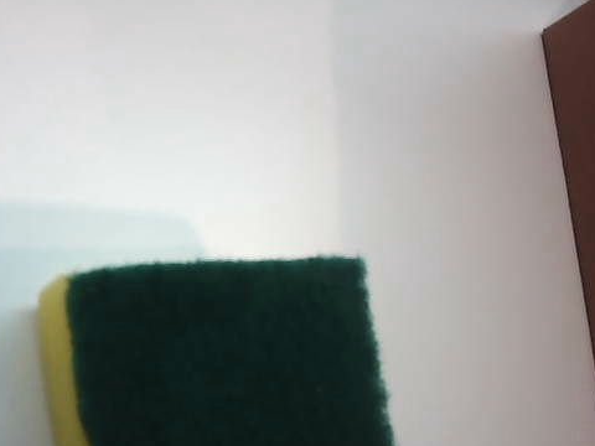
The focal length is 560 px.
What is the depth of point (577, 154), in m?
0.23
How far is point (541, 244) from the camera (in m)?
0.22
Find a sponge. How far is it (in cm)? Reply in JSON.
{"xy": [222, 431], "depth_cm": 10.2}
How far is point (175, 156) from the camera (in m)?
0.14
